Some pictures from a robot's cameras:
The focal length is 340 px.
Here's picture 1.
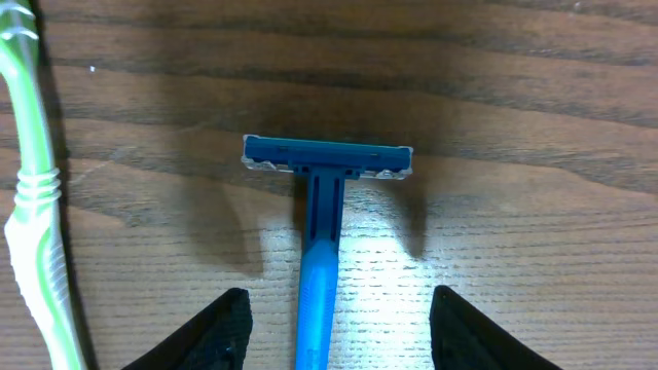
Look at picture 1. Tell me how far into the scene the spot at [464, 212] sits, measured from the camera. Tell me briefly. About 101 millimetres from the camera.
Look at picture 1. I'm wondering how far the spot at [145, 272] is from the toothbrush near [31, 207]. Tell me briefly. I get 36 millimetres.
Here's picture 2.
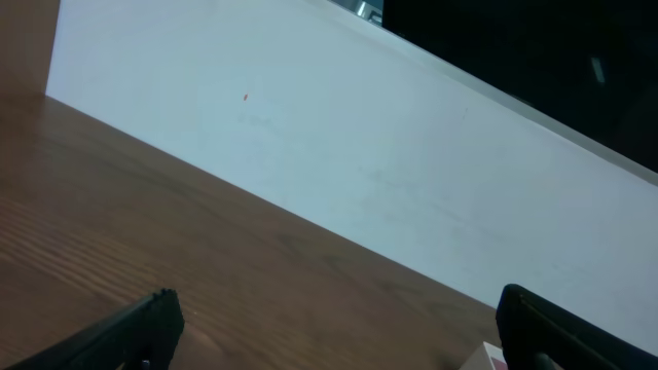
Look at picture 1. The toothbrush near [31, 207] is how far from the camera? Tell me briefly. Somewhere near 87 millimetres.
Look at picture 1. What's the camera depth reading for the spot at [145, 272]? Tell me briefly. It's 107 millimetres away.
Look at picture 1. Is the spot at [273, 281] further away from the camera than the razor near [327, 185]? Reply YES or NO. YES
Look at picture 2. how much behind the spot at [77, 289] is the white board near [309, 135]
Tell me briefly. 286 millimetres more distance.
